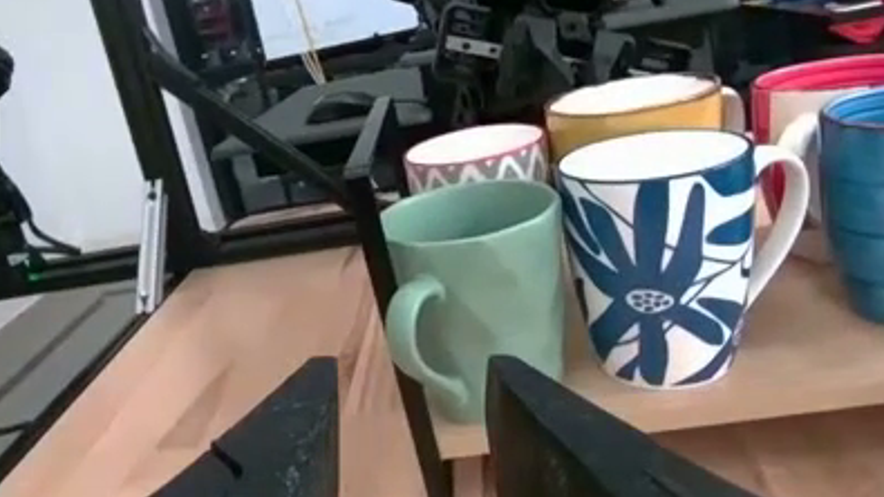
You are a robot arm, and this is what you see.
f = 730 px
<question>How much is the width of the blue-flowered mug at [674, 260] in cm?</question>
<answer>10.7 centimetres</answer>
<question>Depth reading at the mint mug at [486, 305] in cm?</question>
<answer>31.3 centimetres</answer>
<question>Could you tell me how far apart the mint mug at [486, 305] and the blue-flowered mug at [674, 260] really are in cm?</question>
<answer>8.1 centimetres</answer>
